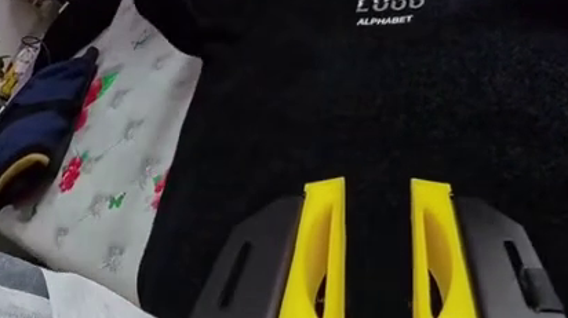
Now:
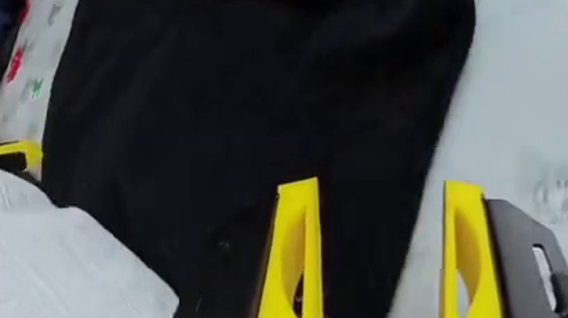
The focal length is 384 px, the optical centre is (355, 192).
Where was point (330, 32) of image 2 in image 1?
[539, 179]
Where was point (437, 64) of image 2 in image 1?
out of view
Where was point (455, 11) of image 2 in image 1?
out of view
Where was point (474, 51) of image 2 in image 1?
out of view
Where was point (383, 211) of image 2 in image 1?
out of view
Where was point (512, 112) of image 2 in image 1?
out of view
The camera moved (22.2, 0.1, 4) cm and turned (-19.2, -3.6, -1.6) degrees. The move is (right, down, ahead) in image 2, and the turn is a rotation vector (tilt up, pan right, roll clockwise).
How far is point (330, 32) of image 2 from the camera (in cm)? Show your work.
Same point in image 1: (539, 179)
Lens distortion: too large to triangulate
Estimated depth ≈ 27.7 cm
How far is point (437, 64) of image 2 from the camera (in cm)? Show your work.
Same point in image 1: out of view, so can't triangulate
Estimated depth ≈ 24.8 cm
